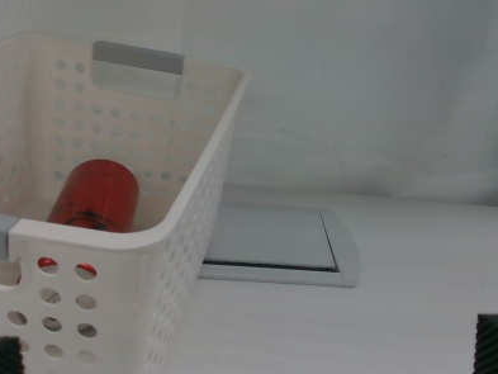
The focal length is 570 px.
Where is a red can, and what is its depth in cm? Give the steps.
Pixel: (95, 203)
Endpoints: (62, 188), (137, 200)
Apparent span = √((137 − 62)² + (200 − 188)²) = 76 px
Real span ≈ 5.3 cm
Depth = focal length × real span / apparent span = 570 × 5.3 / 76 = 39.8 cm
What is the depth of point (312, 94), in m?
0.544
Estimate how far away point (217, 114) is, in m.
0.464
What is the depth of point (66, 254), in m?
0.214
